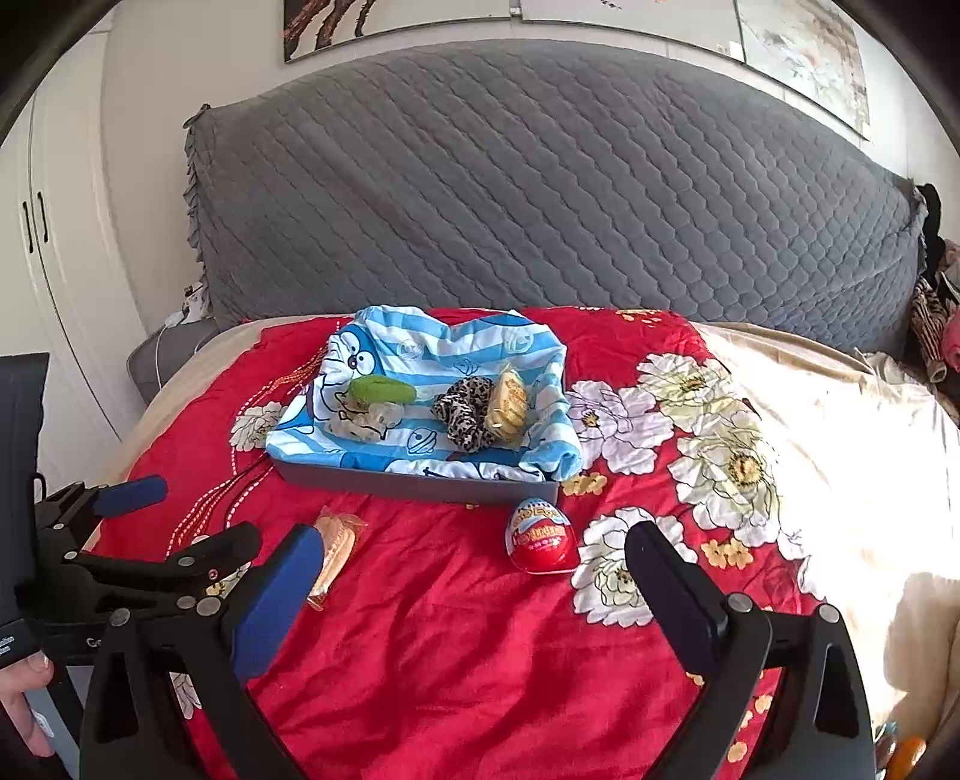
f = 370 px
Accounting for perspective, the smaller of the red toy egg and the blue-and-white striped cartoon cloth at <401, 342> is the red toy egg.
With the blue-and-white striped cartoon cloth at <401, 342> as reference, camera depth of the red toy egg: closer.
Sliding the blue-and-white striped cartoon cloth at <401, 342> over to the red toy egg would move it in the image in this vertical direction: down.
